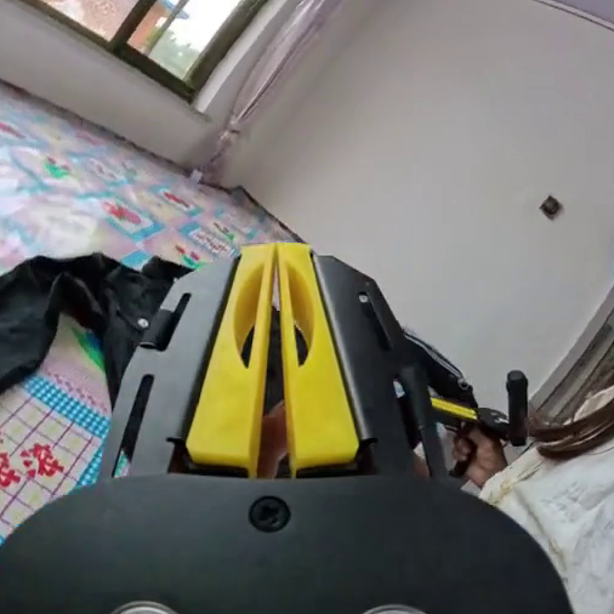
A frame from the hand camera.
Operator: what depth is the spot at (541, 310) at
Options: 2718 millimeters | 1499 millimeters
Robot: 1499 millimeters
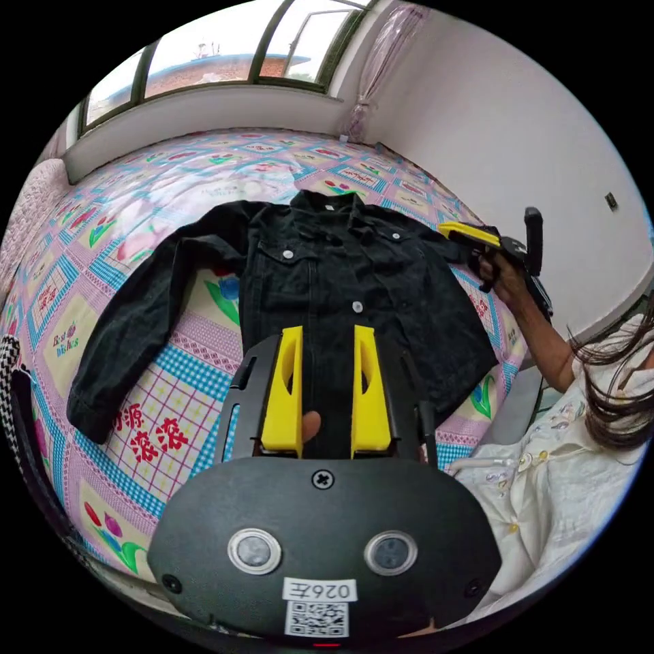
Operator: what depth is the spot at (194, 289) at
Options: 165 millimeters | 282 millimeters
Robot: 282 millimeters
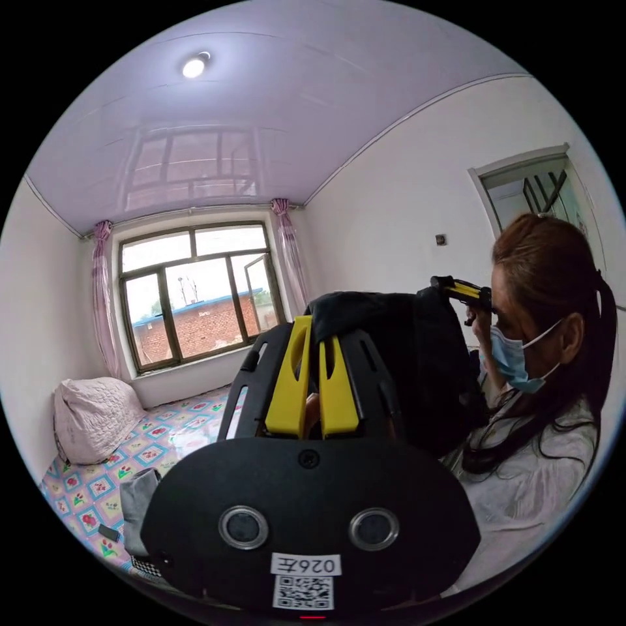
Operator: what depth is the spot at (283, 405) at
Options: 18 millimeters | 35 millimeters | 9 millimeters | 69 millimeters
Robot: 69 millimeters
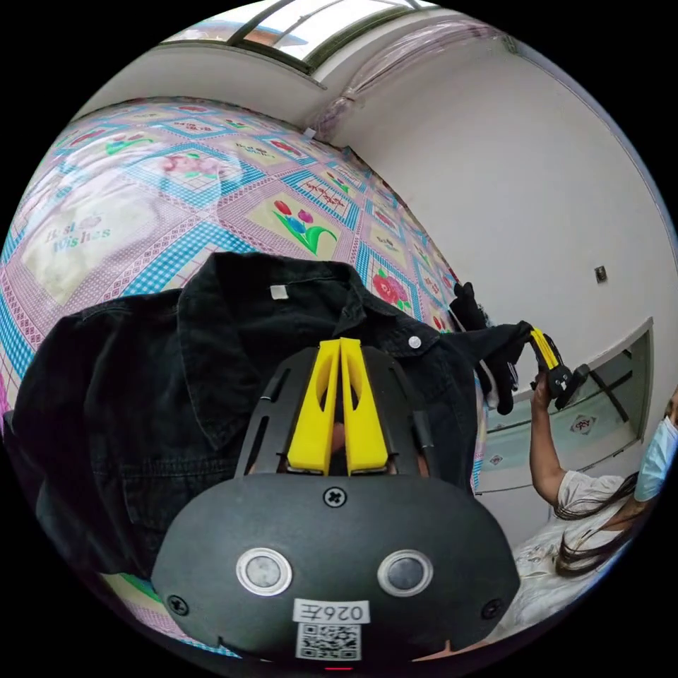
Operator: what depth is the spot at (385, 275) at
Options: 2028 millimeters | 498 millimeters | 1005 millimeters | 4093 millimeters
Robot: 498 millimeters
